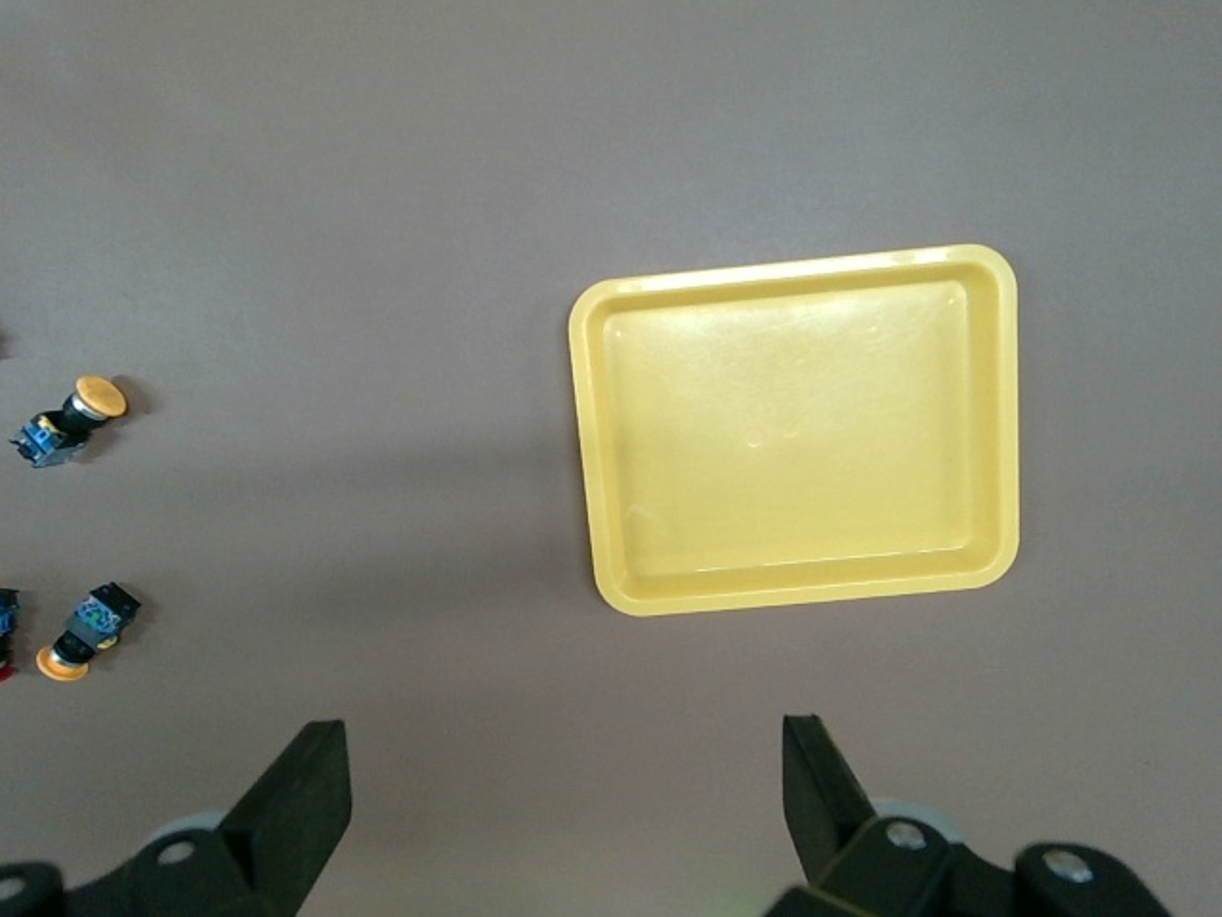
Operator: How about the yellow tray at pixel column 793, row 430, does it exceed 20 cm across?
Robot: Yes
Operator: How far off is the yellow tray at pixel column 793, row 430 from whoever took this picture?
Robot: 59 cm
